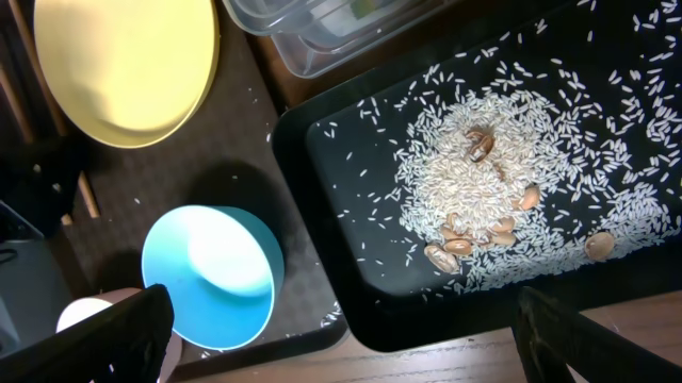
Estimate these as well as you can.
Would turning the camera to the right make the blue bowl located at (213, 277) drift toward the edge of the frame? Yes.
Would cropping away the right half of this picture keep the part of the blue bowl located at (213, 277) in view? Yes.
